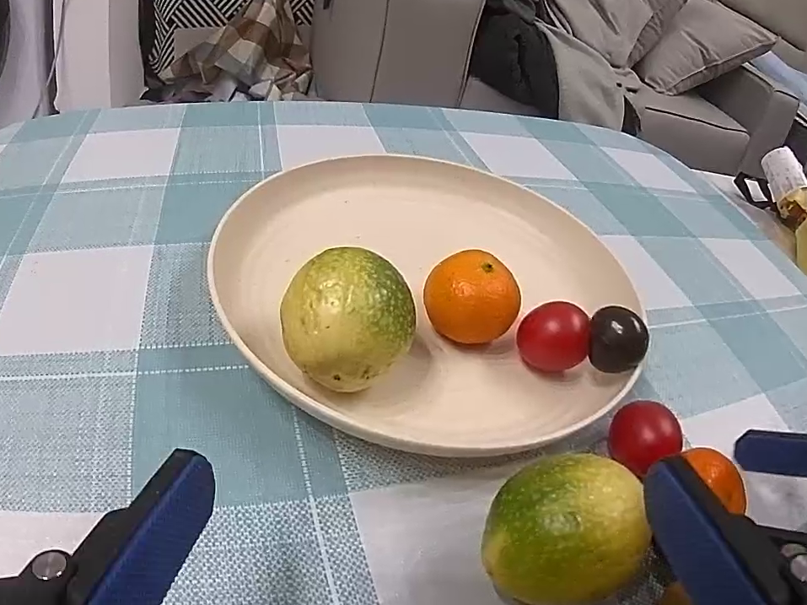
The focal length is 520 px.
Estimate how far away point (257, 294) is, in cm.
21.7
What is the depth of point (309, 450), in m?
0.174
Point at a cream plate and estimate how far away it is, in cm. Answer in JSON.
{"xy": [449, 402], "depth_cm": 19.8}
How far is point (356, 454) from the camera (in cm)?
17.7
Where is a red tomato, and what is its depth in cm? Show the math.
Position in the image: (552, 333)
Endpoints: (516, 337), (589, 337)
Size in the image = 589 - 516 = 73 px
Real size ≈ 3.0 cm
Distance = focal length · real size / size in the image = 520 · 3.0 / 73 = 21.4 cm
